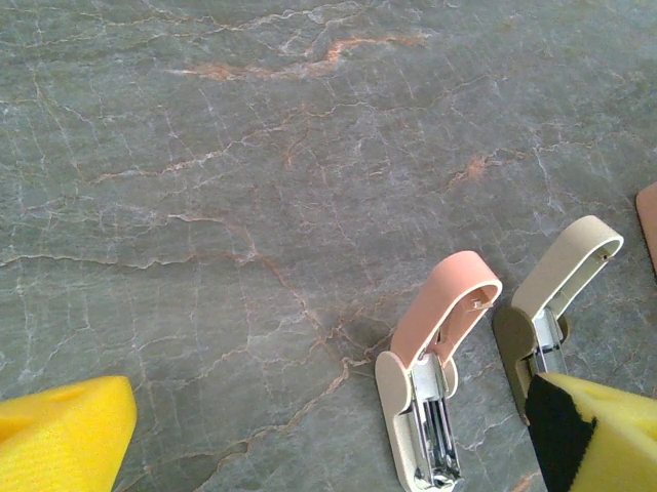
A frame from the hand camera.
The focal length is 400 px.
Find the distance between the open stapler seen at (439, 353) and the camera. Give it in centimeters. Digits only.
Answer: 17.5
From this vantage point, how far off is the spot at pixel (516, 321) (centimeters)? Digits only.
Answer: 20.6
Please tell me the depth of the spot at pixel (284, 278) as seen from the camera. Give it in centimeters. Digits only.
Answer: 18.8
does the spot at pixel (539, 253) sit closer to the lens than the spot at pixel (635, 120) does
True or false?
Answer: True
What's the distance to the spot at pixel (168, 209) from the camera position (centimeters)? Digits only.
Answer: 17.9
